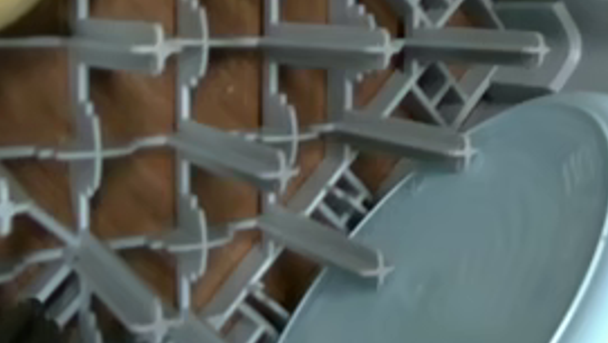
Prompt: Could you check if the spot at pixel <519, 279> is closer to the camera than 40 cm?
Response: yes

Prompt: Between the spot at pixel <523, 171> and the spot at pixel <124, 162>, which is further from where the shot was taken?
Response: the spot at pixel <124, 162>

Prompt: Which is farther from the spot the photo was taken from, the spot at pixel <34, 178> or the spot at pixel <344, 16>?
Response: the spot at pixel <344, 16>

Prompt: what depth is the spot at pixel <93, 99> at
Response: about 27.7 cm

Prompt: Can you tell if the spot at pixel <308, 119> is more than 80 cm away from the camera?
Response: no

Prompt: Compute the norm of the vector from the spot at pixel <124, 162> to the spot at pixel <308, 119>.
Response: about 8.2 cm

